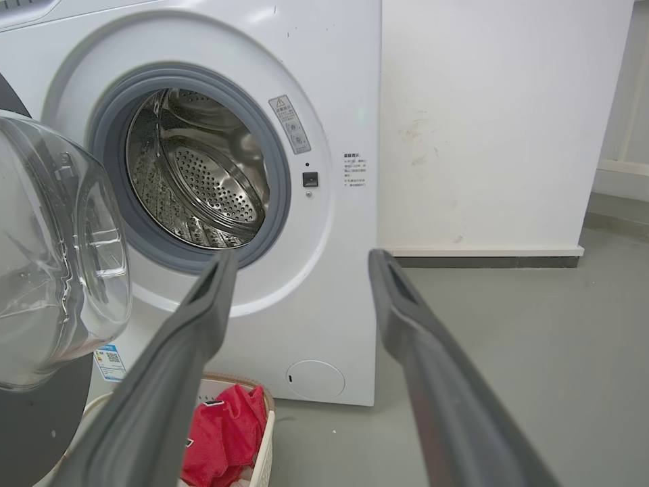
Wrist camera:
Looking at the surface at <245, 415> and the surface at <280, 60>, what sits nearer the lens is the surface at <280, 60>.
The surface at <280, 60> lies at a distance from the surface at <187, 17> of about 13.5 cm.
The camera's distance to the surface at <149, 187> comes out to 79.5 cm.
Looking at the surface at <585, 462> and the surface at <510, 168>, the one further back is the surface at <510, 168>.
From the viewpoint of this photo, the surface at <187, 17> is 40.4 cm away.
